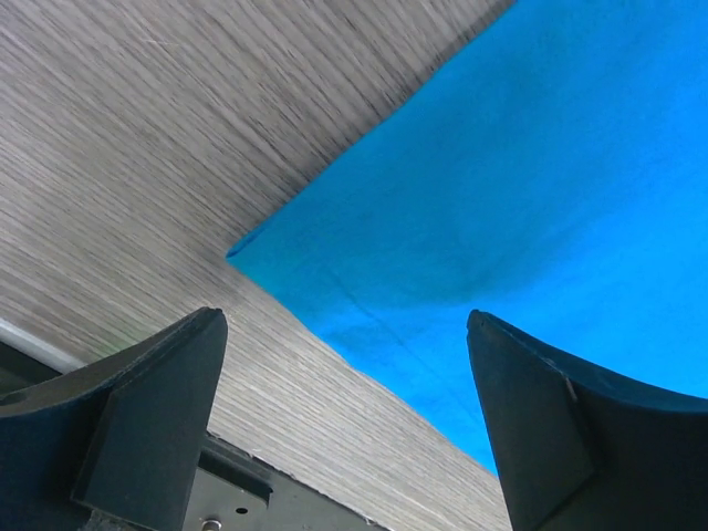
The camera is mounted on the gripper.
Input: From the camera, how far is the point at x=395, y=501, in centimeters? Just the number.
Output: 23.6
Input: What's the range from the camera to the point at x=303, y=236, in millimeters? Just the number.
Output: 145
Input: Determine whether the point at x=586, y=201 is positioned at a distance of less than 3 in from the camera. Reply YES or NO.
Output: NO
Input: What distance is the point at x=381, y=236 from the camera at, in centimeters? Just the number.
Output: 14.6
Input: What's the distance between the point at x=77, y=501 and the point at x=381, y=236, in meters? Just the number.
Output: 0.105
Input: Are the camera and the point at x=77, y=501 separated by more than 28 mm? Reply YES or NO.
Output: YES
